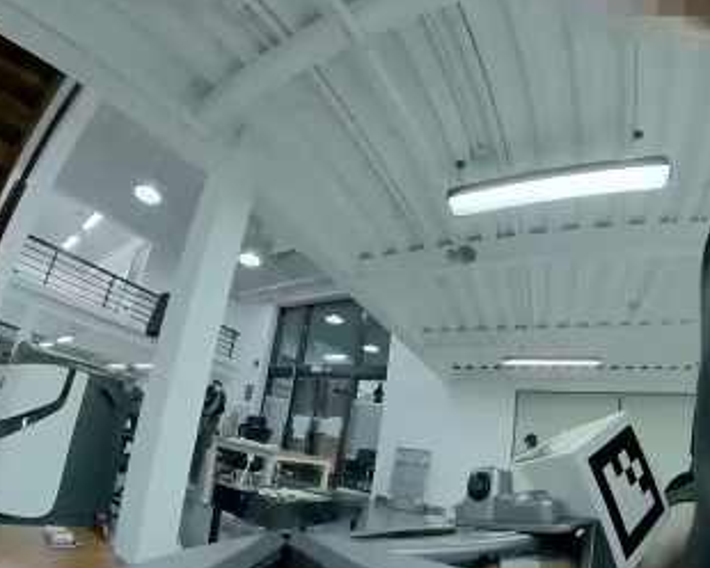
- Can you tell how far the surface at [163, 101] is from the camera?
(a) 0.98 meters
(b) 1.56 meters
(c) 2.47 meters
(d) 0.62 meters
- b
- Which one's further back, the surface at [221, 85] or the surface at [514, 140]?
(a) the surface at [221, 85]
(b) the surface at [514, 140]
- b
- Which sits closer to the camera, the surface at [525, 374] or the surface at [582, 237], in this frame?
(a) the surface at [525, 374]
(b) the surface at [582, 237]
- b
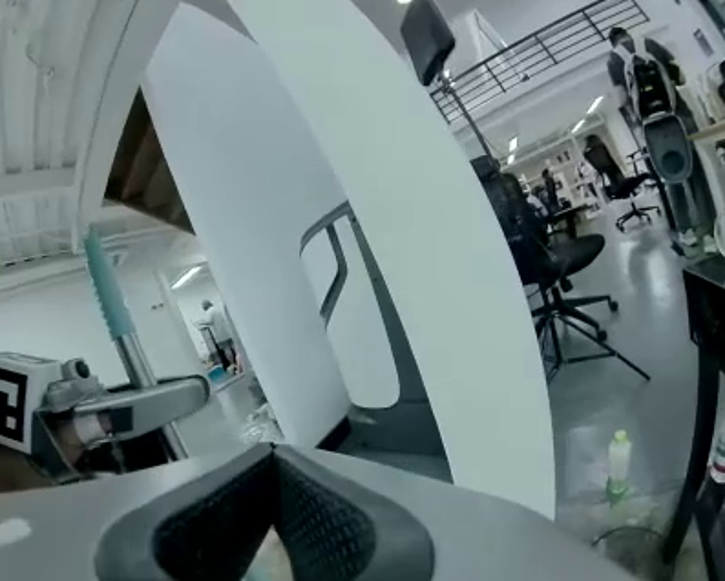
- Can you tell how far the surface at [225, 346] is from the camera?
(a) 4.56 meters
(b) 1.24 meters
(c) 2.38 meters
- a
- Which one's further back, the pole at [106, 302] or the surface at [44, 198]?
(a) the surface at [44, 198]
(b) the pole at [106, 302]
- a
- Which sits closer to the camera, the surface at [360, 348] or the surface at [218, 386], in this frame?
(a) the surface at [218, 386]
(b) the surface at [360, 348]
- b
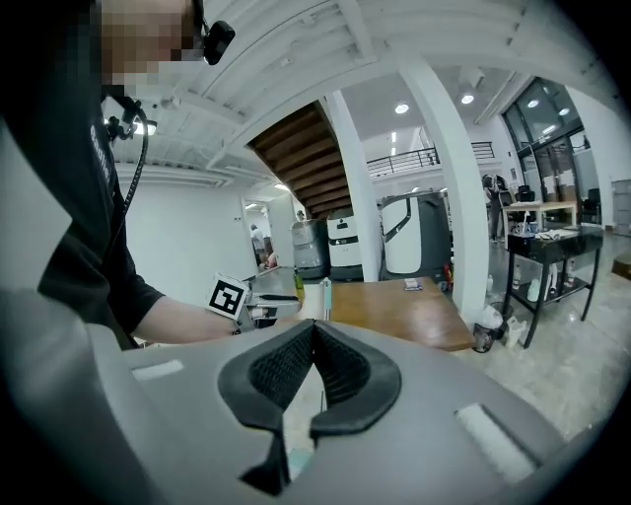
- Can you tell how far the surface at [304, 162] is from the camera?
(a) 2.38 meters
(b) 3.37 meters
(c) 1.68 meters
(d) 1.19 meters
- a
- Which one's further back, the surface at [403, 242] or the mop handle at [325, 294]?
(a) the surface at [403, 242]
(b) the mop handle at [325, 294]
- a
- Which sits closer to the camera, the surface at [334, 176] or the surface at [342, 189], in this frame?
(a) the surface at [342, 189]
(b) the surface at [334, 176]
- b
